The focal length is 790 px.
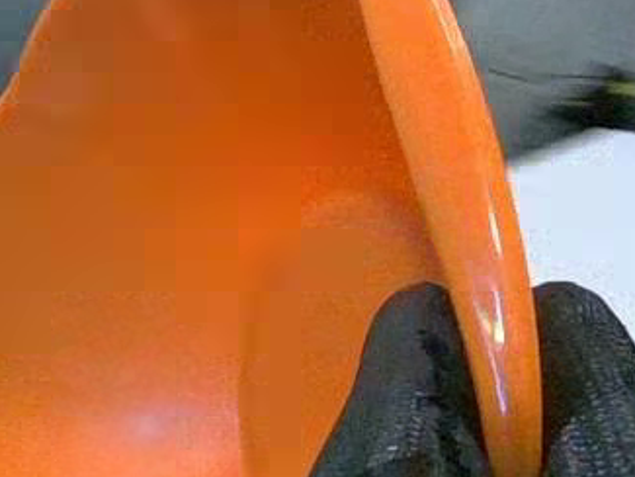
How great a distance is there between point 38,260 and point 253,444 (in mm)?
70

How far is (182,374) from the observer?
0.194 meters

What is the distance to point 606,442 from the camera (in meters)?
0.060

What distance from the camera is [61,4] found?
6.68 inches

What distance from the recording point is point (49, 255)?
7.94 inches

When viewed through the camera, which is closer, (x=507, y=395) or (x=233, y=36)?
(x=507, y=395)

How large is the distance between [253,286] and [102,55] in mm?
58

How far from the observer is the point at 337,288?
15.6 cm

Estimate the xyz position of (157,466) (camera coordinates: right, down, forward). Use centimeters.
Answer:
(-3.7, 5.4, 19.4)

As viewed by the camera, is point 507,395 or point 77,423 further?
point 77,423

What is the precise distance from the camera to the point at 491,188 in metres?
0.068

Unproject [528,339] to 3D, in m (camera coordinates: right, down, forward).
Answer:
(0.018, 0.009, 0.066)

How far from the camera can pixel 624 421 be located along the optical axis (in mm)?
61

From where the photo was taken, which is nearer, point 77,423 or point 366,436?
point 366,436

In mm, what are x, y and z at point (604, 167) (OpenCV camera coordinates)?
(313, -78, 834)

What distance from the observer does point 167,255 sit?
0.191 metres

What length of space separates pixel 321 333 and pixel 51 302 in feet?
0.256

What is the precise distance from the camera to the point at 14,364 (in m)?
0.207

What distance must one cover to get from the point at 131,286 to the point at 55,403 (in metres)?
0.036

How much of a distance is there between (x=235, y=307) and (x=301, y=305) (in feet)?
0.079

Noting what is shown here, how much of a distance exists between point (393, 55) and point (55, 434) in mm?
161
